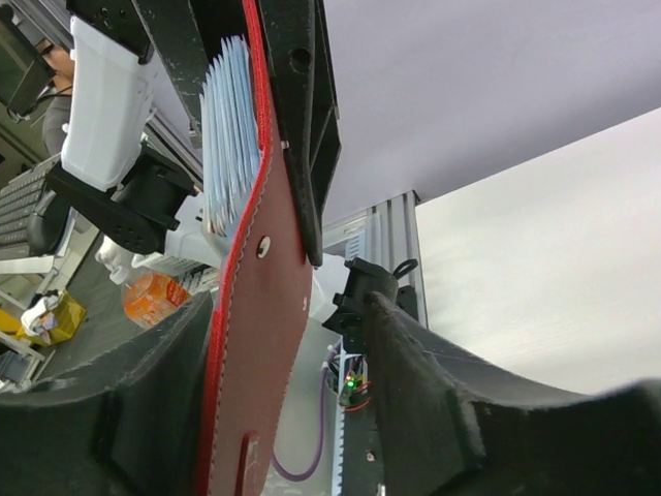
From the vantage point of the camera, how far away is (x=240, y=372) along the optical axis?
12.6 cm

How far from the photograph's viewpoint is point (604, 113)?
0.664 m

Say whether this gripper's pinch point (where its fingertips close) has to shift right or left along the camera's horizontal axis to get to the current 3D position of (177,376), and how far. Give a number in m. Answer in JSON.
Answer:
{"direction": "left", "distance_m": 0.020}

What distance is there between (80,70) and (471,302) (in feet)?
1.598

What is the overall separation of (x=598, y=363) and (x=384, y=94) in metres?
0.439

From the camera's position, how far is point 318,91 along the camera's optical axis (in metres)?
0.209

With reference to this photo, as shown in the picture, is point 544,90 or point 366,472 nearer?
point 366,472

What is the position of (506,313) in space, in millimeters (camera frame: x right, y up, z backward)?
(204, -77, -539)

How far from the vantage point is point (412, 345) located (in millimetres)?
98

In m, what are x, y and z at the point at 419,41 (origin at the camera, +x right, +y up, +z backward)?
(0.119, 0.277, -0.611)

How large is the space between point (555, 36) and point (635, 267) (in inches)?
12.27

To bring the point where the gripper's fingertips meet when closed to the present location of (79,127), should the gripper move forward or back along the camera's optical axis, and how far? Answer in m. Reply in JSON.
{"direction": "forward", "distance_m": 0.208}

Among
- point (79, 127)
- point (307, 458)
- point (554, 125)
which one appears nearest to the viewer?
point (79, 127)

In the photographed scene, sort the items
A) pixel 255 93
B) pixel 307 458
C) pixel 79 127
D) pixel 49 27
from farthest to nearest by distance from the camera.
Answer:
pixel 49 27 > pixel 307 458 > pixel 79 127 > pixel 255 93

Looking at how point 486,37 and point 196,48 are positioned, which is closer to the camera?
point 196,48

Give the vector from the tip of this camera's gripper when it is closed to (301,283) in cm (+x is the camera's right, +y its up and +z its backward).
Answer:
(0.2, 0.2, -4.2)

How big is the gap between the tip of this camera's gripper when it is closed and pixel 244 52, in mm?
92

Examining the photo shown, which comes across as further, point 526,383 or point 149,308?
point 149,308

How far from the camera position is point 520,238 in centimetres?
59.9

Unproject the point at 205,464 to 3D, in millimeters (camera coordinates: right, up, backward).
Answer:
(-30, -52, -105)

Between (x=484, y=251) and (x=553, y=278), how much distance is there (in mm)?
98

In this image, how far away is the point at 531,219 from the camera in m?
0.608

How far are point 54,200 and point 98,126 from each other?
255 mm

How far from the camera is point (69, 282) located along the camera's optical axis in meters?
3.969

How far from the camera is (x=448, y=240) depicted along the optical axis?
0.662 metres

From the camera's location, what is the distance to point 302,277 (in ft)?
0.636

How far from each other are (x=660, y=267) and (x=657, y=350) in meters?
0.096
